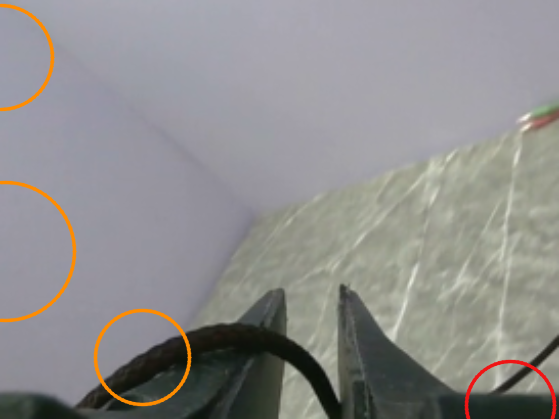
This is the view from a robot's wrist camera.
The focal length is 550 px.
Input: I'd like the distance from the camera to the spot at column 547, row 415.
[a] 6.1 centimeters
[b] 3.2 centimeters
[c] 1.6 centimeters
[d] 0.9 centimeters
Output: [b] 3.2 centimeters
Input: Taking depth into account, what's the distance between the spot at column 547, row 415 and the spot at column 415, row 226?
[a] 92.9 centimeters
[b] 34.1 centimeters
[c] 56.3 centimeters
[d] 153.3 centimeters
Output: [c] 56.3 centimeters
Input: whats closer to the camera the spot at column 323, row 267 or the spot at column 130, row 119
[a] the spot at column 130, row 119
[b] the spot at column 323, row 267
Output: [b] the spot at column 323, row 267
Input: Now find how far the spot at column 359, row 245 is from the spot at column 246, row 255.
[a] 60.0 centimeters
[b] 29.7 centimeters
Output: [b] 29.7 centimeters
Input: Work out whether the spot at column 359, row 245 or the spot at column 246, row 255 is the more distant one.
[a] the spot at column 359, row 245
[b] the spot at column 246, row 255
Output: [b] the spot at column 246, row 255
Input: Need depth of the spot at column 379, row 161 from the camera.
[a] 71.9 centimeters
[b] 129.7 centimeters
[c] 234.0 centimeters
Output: [a] 71.9 centimeters
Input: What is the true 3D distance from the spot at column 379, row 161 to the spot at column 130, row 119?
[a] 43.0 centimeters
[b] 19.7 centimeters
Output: [a] 43.0 centimeters
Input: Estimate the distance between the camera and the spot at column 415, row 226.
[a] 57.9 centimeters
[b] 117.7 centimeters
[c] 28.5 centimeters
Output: [a] 57.9 centimeters
